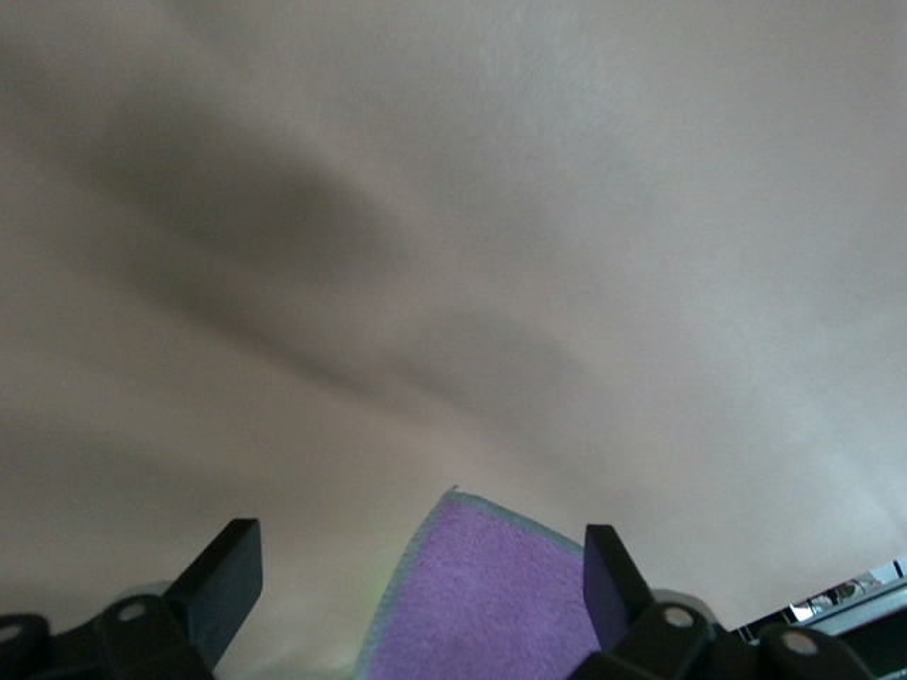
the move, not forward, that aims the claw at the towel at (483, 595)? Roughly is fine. 0.02 meters to the right, then 0.03 meters down
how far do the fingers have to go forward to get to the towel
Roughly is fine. approximately 0.03 meters
